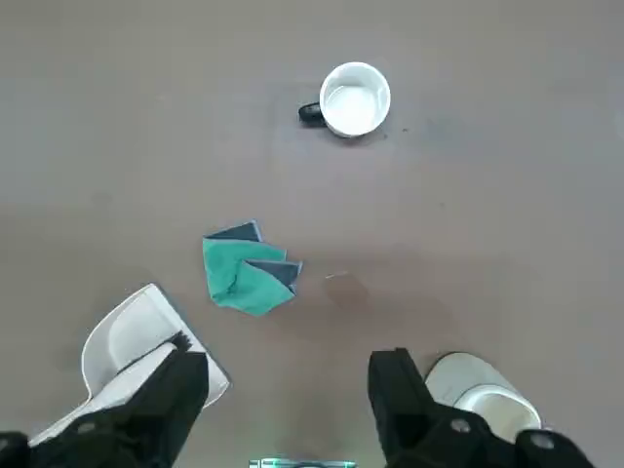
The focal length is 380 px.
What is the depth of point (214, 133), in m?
0.60
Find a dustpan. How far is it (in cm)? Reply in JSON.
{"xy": [138, 341], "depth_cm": 65.2}
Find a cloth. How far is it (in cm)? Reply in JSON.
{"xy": [243, 274], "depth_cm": 62.0}
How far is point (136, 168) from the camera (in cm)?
60.5
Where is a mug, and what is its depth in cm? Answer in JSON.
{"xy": [355, 98], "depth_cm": 57.8}
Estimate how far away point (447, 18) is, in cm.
56.7
